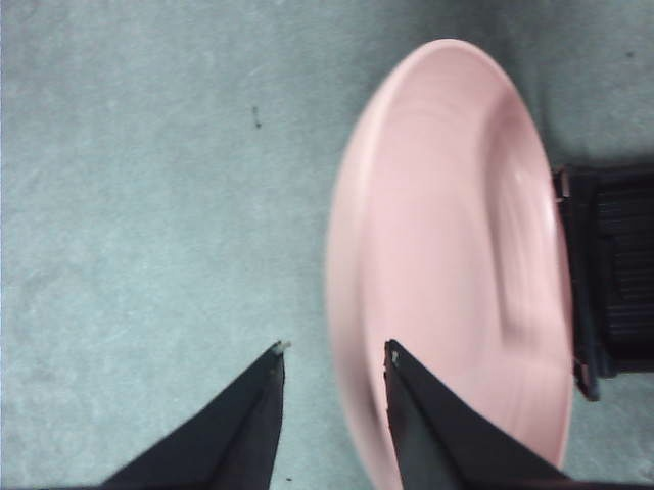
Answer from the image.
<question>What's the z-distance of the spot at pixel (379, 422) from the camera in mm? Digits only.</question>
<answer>130</answer>
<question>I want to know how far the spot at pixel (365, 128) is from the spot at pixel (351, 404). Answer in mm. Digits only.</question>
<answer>84</answer>
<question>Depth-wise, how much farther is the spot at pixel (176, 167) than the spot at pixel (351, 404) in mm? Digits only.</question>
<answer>206</answer>
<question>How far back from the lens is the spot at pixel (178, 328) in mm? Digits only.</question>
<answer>339</answer>
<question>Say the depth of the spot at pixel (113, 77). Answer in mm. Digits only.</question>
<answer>354</answer>
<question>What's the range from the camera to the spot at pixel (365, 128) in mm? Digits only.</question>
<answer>145</answer>
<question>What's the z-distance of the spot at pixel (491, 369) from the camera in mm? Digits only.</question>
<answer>239</answer>
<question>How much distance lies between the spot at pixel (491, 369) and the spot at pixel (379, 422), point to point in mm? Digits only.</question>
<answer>129</answer>
